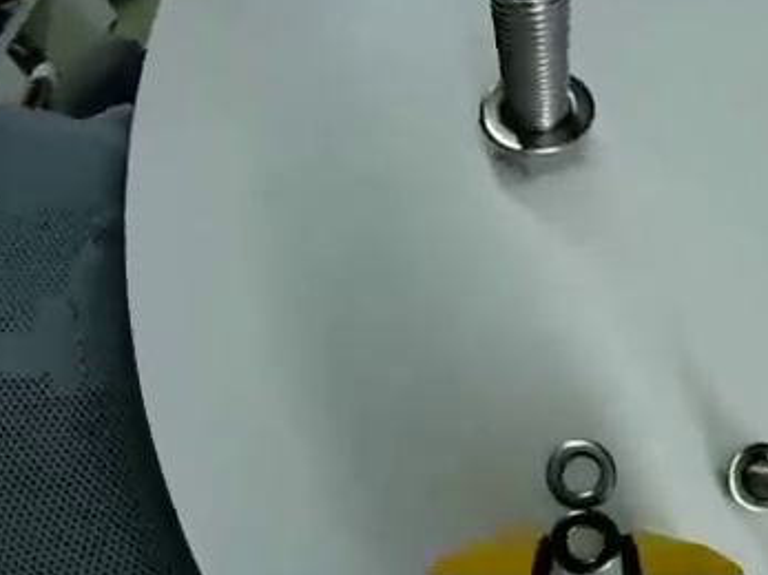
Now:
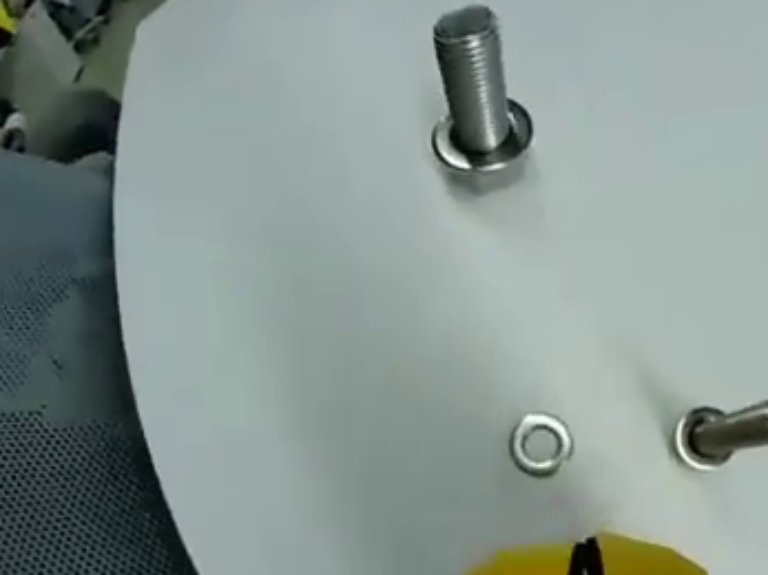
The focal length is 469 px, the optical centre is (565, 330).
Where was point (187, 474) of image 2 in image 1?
[192, 461]
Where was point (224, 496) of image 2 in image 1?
[231, 489]
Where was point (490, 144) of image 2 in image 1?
[545, 124]
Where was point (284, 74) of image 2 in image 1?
[319, 31]
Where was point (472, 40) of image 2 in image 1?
[537, 4]
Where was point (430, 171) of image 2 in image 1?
[476, 147]
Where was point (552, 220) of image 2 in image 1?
[611, 214]
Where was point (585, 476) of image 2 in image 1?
[626, 506]
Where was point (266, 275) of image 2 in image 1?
[286, 252]
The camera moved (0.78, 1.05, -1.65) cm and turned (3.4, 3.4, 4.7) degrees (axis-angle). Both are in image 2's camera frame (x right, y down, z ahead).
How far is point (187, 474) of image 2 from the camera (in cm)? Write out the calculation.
In image 1: (192, 461)
Lens distortion: too large to triangulate
Depth ≈ 13.1 cm
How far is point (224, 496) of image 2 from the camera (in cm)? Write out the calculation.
In image 1: (231, 489)
Lens distortion: too large to triangulate
Depth ≈ 13.0 cm
